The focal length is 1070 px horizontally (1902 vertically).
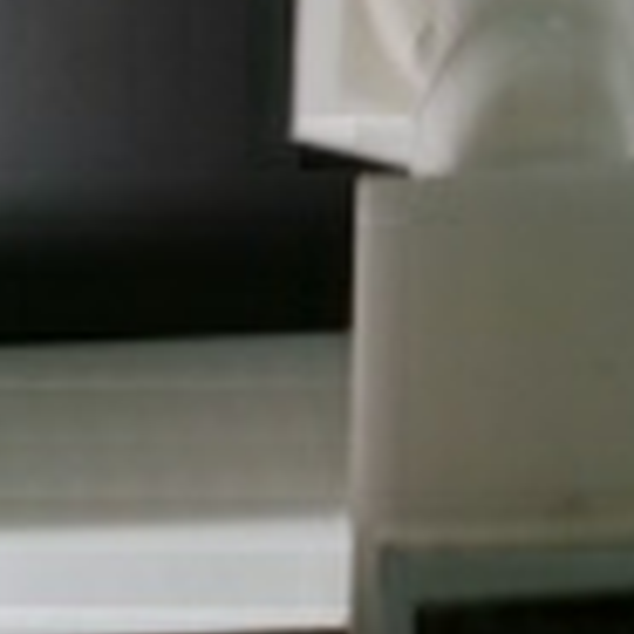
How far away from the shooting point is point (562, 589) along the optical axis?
0.243 ft

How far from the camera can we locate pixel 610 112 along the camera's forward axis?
0.288 feet

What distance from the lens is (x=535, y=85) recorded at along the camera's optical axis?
0.287 ft

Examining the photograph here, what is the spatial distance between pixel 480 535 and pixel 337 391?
0.16m

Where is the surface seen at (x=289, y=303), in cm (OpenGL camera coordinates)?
(-0.6, 0.2, -23.6)

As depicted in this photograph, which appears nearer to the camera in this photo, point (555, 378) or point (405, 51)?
point (555, 378)

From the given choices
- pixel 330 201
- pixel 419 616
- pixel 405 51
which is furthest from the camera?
pixel 330 201

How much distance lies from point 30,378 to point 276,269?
0.06m

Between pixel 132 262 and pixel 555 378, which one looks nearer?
pixel 555 378

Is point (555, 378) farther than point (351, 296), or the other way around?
point (351, 296)

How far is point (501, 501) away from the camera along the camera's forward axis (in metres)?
0.08

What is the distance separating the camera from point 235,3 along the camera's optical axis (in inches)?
8.09

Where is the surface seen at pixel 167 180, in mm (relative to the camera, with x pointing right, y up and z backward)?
(-30, 16, -226)

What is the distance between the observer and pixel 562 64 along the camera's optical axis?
88mm

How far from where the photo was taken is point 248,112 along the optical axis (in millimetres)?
216

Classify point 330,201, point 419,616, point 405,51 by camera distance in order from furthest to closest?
point 330,201, point 405,51, point 419,616

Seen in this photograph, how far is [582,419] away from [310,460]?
0.15m

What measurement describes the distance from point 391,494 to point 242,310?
161 millimetres

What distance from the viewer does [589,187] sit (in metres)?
0.08

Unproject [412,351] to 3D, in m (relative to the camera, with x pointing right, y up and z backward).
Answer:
(0.007, -0.001, -0.081)

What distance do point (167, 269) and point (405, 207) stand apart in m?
0.16

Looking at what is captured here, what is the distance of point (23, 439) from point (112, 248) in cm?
2.9

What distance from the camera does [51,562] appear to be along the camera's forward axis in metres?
0.23
